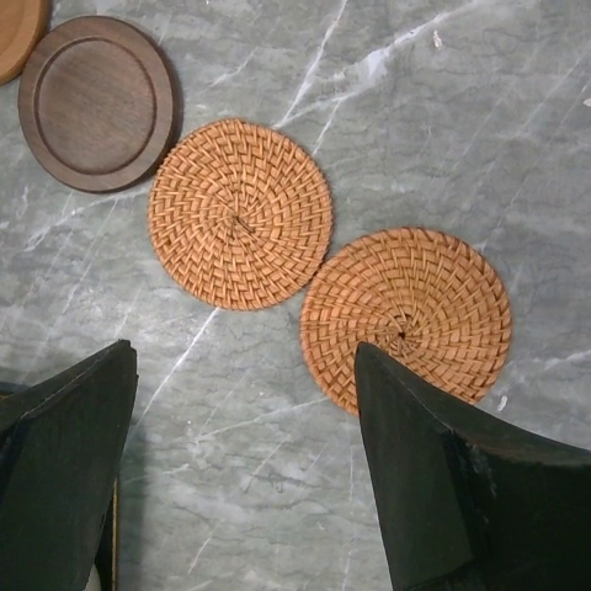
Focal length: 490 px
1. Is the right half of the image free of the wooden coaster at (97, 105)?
yes
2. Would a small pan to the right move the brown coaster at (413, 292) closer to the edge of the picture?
no
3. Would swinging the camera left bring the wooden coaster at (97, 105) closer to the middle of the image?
yes
